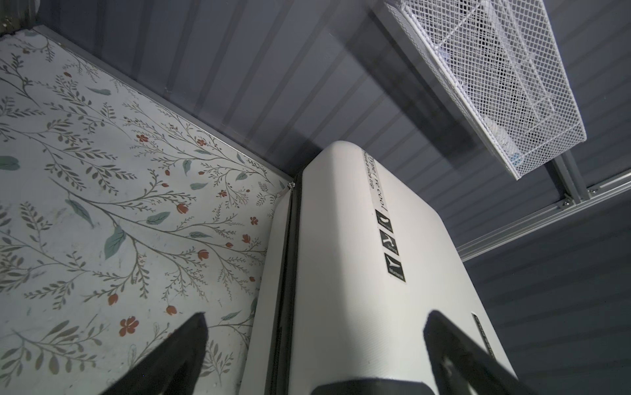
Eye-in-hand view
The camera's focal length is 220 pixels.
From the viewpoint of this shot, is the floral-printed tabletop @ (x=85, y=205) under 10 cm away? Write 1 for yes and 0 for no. 0
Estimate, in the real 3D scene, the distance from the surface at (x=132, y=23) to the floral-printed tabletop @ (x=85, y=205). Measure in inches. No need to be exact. 12 in.
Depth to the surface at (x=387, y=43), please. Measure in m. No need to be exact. 0.39 m.
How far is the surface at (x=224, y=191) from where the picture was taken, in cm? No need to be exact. 40 cm.
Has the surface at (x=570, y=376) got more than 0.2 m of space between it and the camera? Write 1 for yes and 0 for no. 1
